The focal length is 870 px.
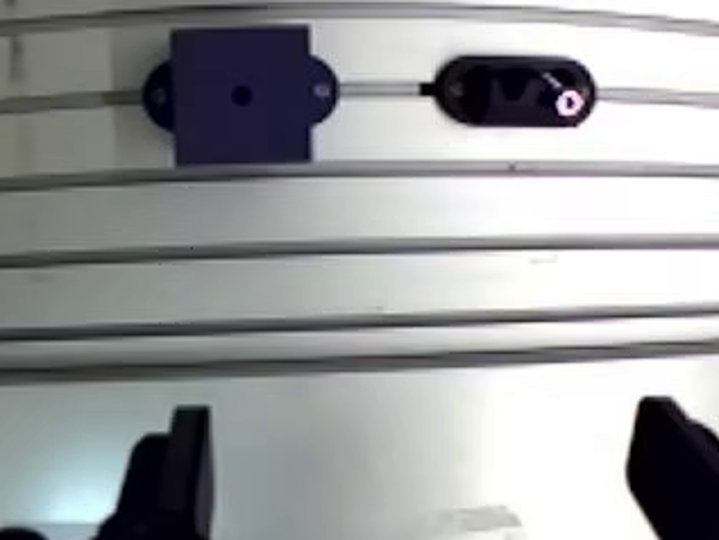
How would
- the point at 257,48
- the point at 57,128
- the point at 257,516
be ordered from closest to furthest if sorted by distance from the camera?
the point at 257,48 < the point at 57,128 < the point at 257,516

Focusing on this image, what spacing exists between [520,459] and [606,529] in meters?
0.099

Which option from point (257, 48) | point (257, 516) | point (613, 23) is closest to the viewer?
point (257, 48)

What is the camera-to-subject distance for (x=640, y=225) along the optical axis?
0.580 meters

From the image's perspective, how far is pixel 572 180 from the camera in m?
0.567

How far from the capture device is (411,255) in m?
0.564

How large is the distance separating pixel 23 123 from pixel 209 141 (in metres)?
0.139

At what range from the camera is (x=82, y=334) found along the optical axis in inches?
21.59

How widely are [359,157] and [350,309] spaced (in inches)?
3.89

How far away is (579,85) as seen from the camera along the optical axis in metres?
0.533

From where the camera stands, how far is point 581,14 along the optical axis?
0.549 metres

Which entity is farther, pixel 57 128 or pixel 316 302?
pixel 316 302

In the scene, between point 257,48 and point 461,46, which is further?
point 461,46

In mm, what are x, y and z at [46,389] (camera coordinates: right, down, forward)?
(-203, 77, 537)

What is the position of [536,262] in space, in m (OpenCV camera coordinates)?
(0.118, -0.006, 0.576)

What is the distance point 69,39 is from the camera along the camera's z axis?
0.503 metres

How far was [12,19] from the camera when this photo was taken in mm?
497

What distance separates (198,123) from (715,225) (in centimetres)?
36.8

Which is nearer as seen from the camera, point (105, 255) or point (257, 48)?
point (257, 48)

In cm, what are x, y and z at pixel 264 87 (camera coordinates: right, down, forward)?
(-5.0, -9.8, 45.9)

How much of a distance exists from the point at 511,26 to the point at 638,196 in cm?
14.4

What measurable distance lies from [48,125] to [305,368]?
227 mm

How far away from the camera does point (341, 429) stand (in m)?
0.574
